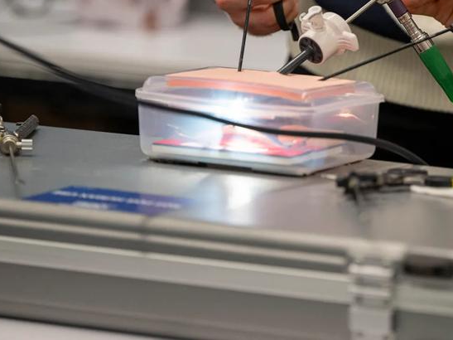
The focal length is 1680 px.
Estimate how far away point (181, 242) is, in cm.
135.1
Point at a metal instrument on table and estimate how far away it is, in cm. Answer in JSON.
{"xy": [7, 137], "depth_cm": 155.8}
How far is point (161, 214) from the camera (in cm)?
137.0
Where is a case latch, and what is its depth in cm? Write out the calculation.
Pixel: (371, 299)
Edge pixels: (371, 259), (372, 339)
Apparent span = sqrt((372 - 371)^2 + (339 - 259)^2) = 80 px
Physical span ≈ 6.2 cm
Depth = focal length * physical span / apparent span = 1680 * 6.2 / 80 = 130.2 cm
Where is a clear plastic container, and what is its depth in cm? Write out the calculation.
Pixel: (257, 110)
Edge pixels: (139, 116), (376, 123)
Apparent span = sqrt((376 - 139)^2 + (123 - 116)^2) = 237 px
Physical span ≈ 21.6 cm
Depth = focal length * physical span / apparent span = 1680 * 21.6 / 237 = 153.1 cm
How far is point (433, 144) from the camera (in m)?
1.904
